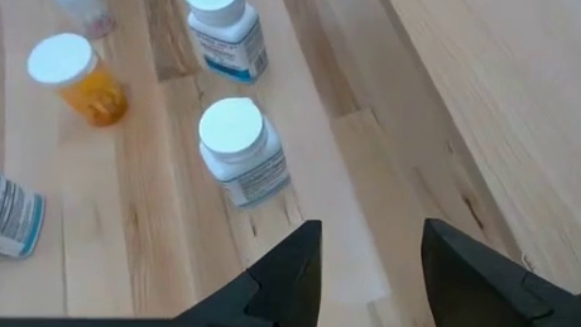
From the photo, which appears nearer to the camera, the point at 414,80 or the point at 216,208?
the point at 216,208

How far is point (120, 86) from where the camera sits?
0.382 metres

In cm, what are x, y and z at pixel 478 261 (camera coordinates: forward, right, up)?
(7.5, 3.6, -1.9)

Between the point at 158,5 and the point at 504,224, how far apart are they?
389 millimetres

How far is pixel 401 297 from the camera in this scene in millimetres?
278

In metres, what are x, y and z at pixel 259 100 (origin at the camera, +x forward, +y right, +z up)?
(0.362, -0.026, 0.055)

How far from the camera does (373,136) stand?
1.100 feet

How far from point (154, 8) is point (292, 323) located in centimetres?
41.7

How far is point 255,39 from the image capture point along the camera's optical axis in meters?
0.337

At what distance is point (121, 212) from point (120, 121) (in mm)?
84

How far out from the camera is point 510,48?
0.598 feet

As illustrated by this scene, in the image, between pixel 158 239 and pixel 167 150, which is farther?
pixel 167 150

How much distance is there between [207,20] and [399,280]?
235 mm

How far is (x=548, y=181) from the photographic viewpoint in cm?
15.3

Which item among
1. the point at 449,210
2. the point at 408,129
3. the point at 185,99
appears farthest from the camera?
the point at 185,99

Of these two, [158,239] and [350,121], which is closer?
[158,239]

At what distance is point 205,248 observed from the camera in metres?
0.309

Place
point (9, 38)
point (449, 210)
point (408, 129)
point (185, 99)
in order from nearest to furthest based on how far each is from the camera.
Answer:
point (449, 210) → point (408, 129) → point (185, 99) → point (9, 38)

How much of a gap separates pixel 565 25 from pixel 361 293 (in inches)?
8.02

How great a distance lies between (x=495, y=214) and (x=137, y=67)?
340 mm

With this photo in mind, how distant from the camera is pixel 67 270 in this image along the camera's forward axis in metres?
0.313

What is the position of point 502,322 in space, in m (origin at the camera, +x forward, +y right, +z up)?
(0.061, 0.033, -0.025)

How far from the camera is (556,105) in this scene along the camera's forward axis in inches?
6.58
